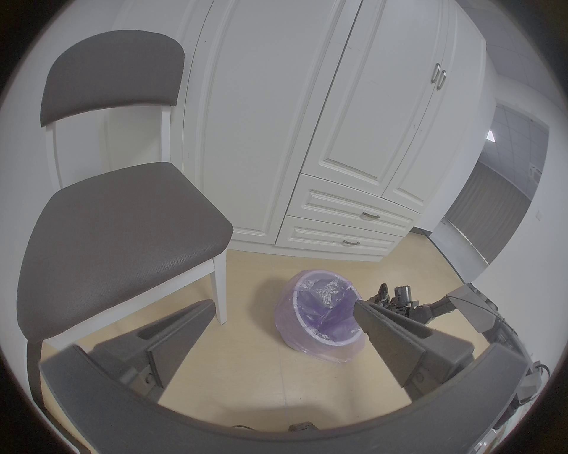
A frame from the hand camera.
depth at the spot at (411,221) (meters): 0.739
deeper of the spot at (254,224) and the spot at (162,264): spot at (254,224)
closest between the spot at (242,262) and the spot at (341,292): spot at (341,292)
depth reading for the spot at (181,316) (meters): 0.063
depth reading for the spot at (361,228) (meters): 0.726
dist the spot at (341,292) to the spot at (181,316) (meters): 0.481
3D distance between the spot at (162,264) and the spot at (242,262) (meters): 0.565
